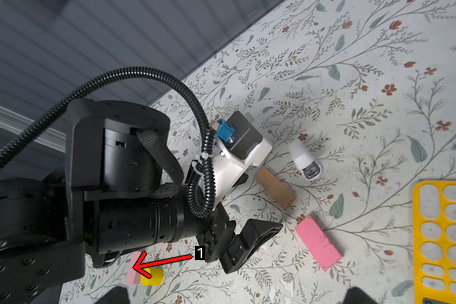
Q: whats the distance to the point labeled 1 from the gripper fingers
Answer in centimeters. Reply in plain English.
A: 44.7 cm.
